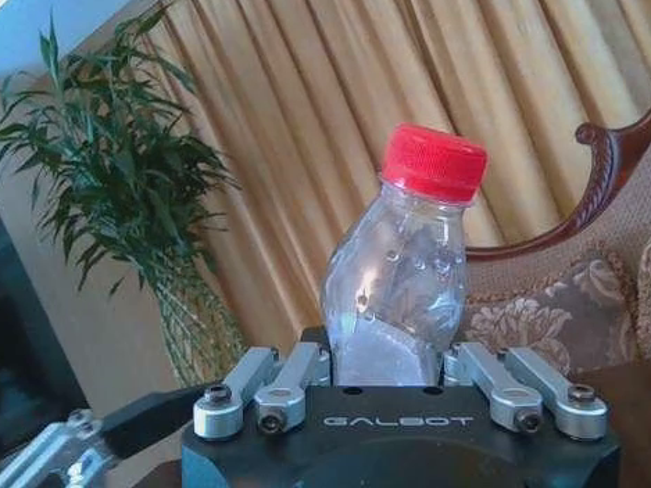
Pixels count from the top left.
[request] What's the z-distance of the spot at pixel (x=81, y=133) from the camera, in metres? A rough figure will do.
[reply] 2.20 metres.
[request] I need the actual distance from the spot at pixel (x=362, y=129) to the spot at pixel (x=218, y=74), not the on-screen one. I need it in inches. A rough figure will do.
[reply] 31 inches.
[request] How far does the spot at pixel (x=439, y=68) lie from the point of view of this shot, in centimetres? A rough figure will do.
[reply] 217 centimetres.
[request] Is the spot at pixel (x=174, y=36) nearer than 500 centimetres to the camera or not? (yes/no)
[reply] Yes.
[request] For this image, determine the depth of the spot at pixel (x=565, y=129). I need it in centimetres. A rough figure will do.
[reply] 196 centimetres.
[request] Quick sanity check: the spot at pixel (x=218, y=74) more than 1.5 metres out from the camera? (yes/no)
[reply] Yes.
